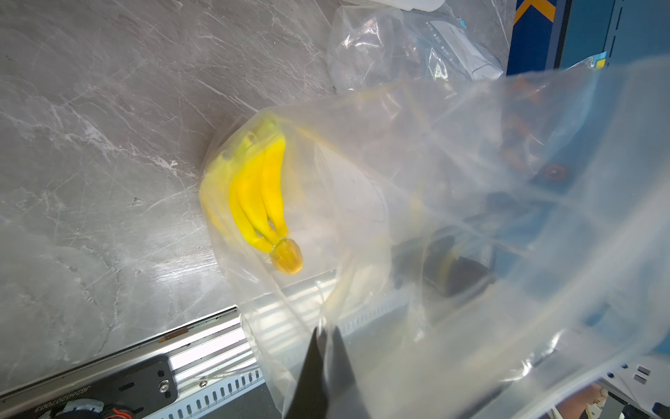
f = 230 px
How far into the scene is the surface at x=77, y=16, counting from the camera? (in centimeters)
Around 20.9 centimeters.
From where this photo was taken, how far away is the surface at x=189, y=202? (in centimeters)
Its depth is about 28.4 centimeters.
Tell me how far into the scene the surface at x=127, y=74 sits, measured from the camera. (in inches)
Its depth is about 9.2 inches.
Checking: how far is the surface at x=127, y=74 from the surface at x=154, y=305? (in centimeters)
Estimated: 24.4 centimeters.
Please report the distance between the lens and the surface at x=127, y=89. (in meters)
Around 0.235 meters.
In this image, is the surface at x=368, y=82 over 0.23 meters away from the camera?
yes
